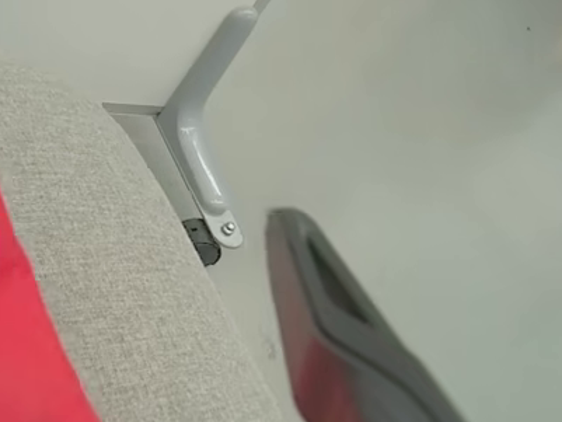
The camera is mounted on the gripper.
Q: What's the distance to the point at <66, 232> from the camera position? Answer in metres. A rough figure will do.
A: ~0.24 m.
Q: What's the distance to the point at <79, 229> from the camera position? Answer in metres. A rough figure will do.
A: ~0.25 m.
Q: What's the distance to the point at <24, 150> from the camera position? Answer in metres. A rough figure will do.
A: ~0.26 m.
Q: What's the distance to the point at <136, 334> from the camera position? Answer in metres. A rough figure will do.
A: ~0.24 m.
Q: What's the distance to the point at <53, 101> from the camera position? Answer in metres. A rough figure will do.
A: ~0.28 m.
